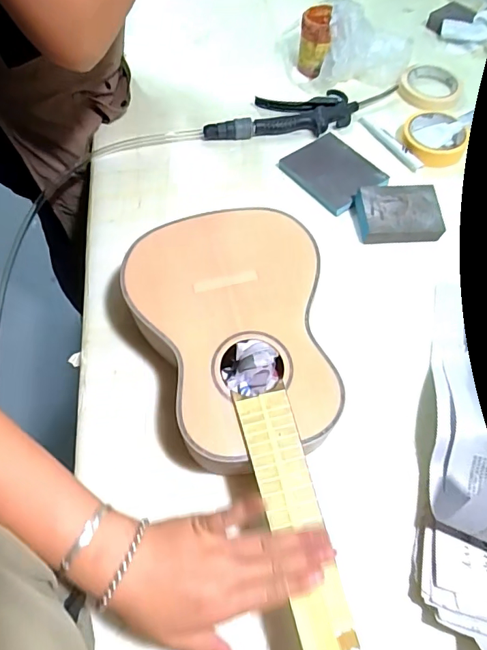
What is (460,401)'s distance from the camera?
1.492 feet

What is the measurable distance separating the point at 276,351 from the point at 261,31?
643mm

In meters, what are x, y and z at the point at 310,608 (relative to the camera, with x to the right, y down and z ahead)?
(0.048, 0.203, 0.339)

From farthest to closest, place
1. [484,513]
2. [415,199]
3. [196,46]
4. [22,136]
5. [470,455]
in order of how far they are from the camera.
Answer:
[196,46]
[22,136]
[415,199]
[470,455]
[484,513]

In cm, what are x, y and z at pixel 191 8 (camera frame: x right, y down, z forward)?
(-9.9, -59.9, 86.4)

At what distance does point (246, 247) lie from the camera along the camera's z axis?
0.479 m

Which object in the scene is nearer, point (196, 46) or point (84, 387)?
point (84, 387)

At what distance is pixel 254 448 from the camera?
1.282ft

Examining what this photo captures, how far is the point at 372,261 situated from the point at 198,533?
0.382 m

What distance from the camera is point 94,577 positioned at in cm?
30.6

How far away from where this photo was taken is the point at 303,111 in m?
0.679

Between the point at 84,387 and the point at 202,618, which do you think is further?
the point at 84,387

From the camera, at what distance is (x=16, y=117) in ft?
2.051

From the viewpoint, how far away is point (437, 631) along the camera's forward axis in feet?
1.267

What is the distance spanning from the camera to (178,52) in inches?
31.27

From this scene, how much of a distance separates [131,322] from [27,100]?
35.6 cm

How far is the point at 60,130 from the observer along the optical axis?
665 millimetres

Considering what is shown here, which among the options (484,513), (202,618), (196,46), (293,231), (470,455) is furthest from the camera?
(196,46)

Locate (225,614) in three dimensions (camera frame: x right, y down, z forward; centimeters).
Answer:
(-1.2, 19.8, 32.3)

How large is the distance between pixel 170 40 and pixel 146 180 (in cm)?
36.7

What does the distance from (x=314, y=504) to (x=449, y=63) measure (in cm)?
78.2

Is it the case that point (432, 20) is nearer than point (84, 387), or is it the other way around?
point (84, 387)
